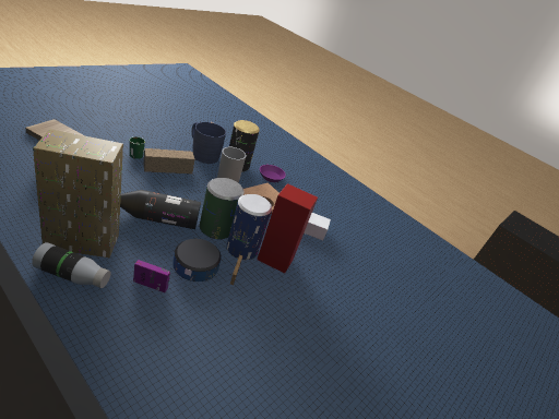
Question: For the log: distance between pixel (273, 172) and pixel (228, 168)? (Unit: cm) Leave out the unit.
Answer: 18.8

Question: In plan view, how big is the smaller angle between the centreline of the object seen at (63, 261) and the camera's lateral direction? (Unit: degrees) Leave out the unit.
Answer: 13

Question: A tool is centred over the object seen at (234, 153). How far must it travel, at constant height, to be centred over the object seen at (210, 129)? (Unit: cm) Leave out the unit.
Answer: 12.8

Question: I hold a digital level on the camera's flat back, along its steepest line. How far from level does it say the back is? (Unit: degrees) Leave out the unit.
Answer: 55

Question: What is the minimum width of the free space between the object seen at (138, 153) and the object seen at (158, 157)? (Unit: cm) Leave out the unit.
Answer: 2.1

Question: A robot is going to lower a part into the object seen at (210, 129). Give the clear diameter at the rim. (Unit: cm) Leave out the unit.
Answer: 7.6

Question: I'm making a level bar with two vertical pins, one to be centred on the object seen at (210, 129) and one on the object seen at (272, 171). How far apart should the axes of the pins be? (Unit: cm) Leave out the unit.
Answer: 18.4

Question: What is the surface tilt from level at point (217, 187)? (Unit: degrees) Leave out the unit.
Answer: 1

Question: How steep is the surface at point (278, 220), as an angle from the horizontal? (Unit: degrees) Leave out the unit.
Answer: 90

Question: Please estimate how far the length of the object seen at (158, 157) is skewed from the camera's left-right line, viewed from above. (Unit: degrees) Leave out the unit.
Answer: 19

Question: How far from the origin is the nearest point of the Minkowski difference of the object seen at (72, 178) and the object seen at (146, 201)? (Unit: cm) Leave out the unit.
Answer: 4.4

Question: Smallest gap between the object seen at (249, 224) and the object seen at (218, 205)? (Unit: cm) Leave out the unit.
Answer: 0.7

